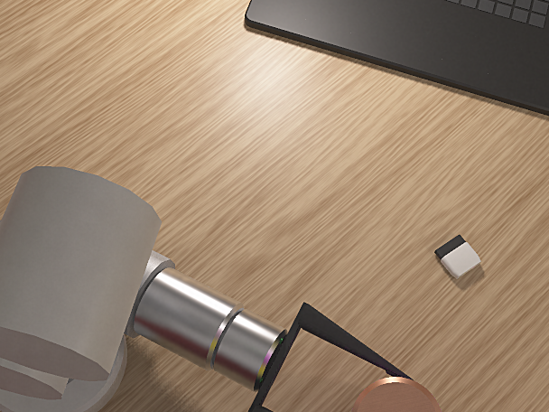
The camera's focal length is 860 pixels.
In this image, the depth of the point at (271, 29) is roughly 91 cm.
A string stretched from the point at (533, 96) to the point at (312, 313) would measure 38 cm.
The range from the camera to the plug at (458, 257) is 81 cm.
